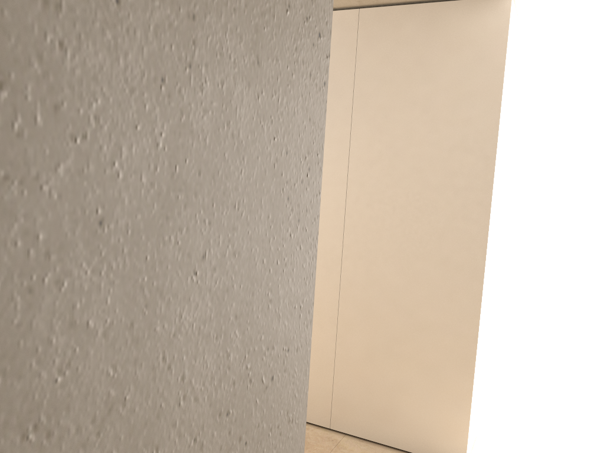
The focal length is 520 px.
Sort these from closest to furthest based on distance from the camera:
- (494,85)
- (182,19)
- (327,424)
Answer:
(182,19) < (494,85) < (327,424)

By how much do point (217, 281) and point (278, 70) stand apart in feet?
0.56

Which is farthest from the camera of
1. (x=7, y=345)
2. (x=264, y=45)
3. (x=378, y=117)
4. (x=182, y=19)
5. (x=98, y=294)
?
(x=378, y=117)

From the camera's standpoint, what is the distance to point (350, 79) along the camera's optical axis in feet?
9.77

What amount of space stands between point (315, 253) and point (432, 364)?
2582 mm

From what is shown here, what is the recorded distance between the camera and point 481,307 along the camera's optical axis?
275 centimetres

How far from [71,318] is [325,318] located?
116 inches

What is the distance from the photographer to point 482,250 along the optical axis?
107 inches

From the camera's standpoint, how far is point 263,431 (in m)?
0.45

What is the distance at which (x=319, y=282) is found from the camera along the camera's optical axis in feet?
10.3

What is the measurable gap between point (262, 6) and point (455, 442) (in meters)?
2.94

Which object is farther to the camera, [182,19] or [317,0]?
[317,0]

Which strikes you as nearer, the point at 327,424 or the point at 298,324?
the point at 298,324

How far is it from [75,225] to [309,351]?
318 mm

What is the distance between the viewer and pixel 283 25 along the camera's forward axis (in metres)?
0.41

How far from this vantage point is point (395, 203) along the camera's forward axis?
2910mm

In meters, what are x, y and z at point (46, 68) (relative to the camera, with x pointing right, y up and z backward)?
(-0.11, 0.07, -0.23)

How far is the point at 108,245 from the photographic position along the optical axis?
27 cm

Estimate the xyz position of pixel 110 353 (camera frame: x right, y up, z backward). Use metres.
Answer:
(-0.10, -0.07, -0.28)

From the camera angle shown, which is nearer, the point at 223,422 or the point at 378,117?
the point at 223,422

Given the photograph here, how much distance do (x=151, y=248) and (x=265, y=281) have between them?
0.14 metres

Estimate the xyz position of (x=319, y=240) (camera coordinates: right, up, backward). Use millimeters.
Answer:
(104, -83, -3132)

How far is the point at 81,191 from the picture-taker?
25cm
